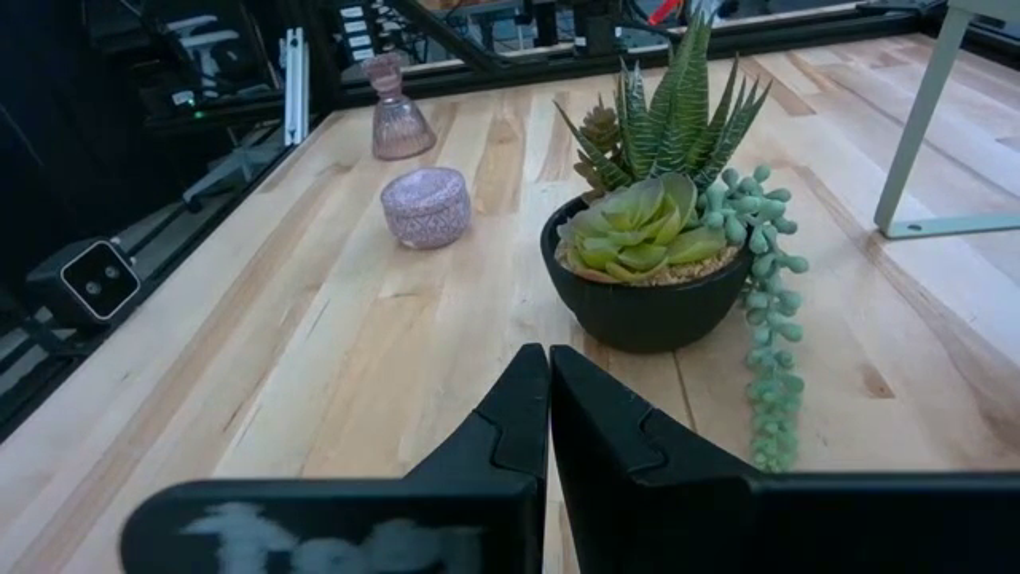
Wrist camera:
Question: If you slide a sheet of paper down over the printed photo from its top edge, which of the potted succulent or the spiky plant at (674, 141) gets hidden first? Answer in JSON.
Answer: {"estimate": "the spiky plant"}

Question: Ranked by vertical place in the image, with rank 1 nearest the top edge, which of the potted succulent or the spiky plant has the higher-numbered rank? Answer in JSON.
Answer: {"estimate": "the potted succulent"}

Question: Someone sees this photo reflected in a mirror. Which half, right or left, should they look at to find the spiky plant? Answer in JSON.
Answer: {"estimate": "left"}

